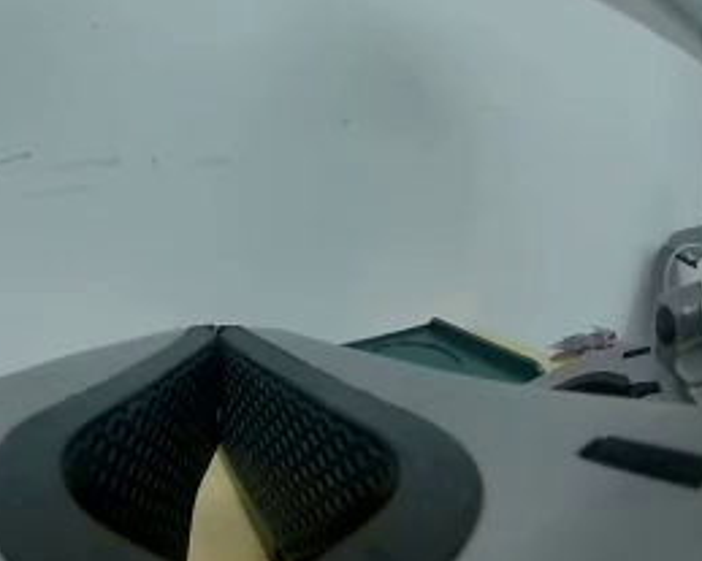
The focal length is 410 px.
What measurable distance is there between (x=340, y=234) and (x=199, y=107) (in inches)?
8.37

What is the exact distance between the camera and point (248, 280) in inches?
16.57

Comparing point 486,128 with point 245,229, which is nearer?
point 245,229

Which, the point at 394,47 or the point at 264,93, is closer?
the point at 264,93

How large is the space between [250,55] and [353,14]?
0.149 meters

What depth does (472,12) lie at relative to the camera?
1.750ft

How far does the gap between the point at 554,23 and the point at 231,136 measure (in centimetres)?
67.8

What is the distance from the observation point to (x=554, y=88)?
69.3cm

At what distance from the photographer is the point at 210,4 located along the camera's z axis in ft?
1.038

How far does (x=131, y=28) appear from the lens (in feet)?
0.922

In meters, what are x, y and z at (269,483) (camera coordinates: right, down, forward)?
(-0.016, 0.047, 0.096)

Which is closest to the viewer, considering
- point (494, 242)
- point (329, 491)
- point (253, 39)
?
point (329, 491)

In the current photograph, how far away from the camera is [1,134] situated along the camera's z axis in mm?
246

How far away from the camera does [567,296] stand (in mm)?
842

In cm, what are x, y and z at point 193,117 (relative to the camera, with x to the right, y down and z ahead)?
(-14.3, -14.7, 34.2)

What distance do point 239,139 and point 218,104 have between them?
42 millimetres

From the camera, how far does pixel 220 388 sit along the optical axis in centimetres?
10.7

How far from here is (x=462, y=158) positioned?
1.863ft

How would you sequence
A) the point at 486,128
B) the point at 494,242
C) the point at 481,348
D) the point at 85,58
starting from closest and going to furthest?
1. the point at 85,58
2. the point at 481,348
3. the point at 486,128
4. the point at 494,242

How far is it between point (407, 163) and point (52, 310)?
0.426 m

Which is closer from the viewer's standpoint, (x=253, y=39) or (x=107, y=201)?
(x=107, y=201)

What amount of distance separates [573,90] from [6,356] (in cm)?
95.9

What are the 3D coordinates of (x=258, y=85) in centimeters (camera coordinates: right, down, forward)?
(-8.6, -19.2, 37.1)
